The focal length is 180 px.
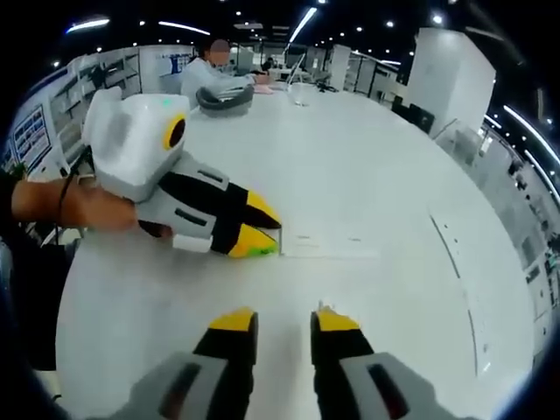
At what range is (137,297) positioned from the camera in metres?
0.129

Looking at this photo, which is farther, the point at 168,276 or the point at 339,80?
the point at 339,80

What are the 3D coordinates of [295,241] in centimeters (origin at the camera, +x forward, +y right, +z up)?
(19.4, 1.4, -1.9)

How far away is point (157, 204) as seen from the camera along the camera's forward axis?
12.1 cm

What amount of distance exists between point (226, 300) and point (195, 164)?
137mm

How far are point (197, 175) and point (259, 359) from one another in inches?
6.79

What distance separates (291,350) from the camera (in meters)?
0.122

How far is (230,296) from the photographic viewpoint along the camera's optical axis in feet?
0.486

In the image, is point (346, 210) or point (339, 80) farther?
point (339, 80)

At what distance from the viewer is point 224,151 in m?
0.306

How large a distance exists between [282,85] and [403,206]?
1057mm

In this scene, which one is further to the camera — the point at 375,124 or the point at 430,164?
the point at 375,124

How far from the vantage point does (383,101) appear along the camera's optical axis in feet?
12.675

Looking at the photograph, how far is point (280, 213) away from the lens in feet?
0.716

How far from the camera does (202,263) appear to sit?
16.5cm

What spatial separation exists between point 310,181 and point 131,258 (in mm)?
258

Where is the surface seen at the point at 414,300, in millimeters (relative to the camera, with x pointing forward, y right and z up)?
(153, 146, -86)

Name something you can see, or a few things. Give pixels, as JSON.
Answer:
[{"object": "person", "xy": [210, 74]}, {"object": "strips", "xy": [455, 254]}]
